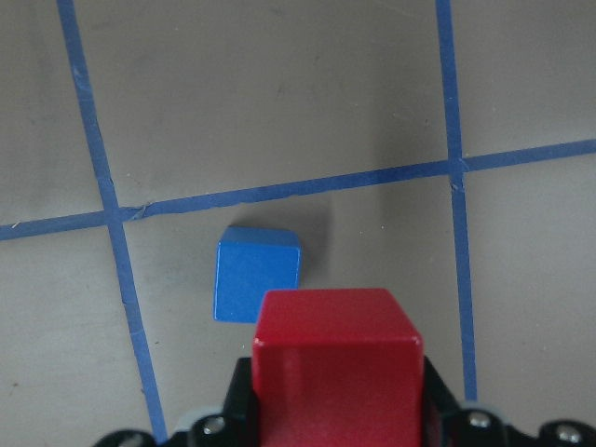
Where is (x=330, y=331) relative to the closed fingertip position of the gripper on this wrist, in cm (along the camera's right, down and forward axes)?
(-0.3, -2.5, -3.0)

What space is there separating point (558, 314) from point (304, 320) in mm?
270

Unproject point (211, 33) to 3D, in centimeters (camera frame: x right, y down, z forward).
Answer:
(-5.6, -12.1, 27.6)

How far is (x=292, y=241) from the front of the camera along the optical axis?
0.887ft

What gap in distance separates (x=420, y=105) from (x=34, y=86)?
0.822 ft

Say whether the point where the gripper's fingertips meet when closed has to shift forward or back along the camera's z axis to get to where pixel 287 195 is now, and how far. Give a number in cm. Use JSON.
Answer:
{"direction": "forward", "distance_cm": 13.6}

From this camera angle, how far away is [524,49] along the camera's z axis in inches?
11.41

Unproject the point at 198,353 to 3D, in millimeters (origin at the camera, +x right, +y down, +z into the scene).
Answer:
(-73, 94, 313)

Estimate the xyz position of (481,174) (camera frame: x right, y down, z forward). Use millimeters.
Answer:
(127, -34, 303)

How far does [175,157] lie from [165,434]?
20.4cm

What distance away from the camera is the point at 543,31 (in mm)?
288

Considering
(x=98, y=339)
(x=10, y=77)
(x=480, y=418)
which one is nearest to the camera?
(x=480, y=418)

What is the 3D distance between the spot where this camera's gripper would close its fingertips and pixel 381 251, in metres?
0.159

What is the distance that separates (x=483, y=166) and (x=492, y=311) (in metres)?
0.108

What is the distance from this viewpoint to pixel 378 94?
28.9cm

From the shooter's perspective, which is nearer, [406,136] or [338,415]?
[338,415]

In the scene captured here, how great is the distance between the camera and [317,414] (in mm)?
131

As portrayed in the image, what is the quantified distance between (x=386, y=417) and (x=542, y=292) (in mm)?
246

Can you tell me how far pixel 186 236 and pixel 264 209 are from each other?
5.6cm

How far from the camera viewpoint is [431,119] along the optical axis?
29.4 cm

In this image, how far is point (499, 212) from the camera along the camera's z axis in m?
0.308

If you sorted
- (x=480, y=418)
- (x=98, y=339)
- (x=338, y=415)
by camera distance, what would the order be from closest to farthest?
(x=480, y=418)
(x=338, y=415)
(x=98, y=339)

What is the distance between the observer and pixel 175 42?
0.275 meters

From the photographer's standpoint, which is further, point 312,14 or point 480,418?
point 312,14

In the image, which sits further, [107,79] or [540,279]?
[540,279]

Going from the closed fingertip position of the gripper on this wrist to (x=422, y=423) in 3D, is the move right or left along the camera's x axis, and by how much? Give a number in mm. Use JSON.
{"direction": "right", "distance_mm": 26}

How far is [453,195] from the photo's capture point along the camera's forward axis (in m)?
0.304
